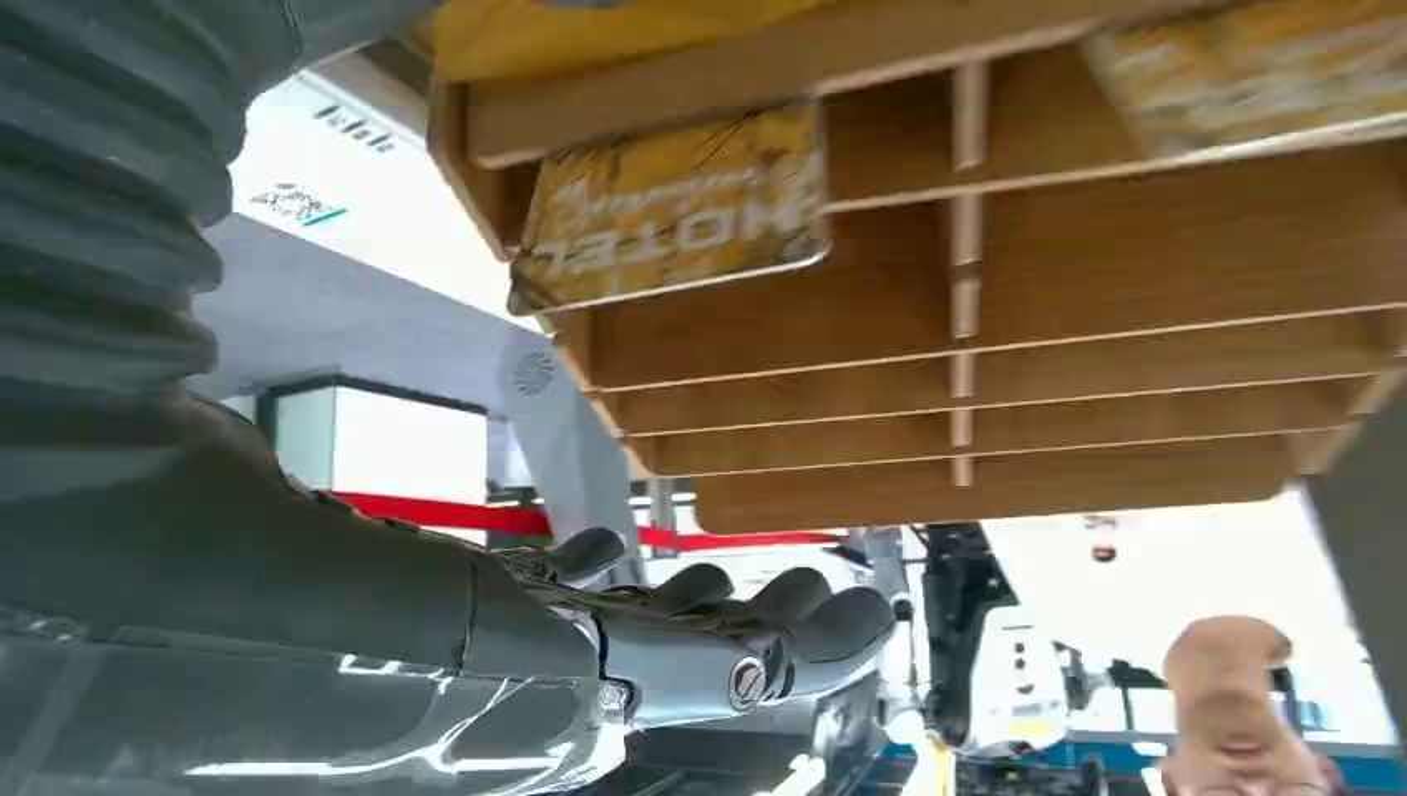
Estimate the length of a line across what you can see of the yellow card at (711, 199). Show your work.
True span: about 5.4 cm
Edge pixels: (523, 234), (827, 179)
Span in the image = sqrt((827 - 523)^2 + (234 - 179)^2) = 309 px
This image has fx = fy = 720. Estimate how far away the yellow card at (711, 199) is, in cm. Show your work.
Distance from the camera = focal length * true span / span in the image = 720 * 5.4 / 309 = 12.6 cm
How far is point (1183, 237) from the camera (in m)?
0.170
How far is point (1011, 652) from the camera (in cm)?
182.5
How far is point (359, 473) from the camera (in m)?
3.270
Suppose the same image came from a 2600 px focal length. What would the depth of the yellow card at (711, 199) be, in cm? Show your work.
Distance from the camera = focal length * true span / span in the image = 2600 * 5.4 / 309 = 45.4 cm
